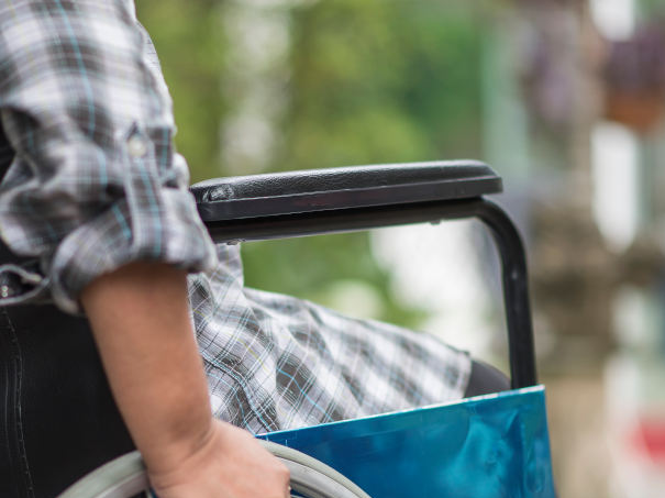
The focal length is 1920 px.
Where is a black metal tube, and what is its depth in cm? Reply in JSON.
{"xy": [414, 216], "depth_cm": 129.6}
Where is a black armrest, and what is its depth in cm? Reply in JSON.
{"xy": [343, 188], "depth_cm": 123.1}
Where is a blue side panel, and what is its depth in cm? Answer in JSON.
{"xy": [411, 487], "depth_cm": 127.2}
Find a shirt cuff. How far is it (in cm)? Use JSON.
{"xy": [111, 238], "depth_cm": 104.4}
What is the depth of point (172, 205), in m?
1.063
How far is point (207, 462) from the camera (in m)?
1.101
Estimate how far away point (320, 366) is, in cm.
130.3
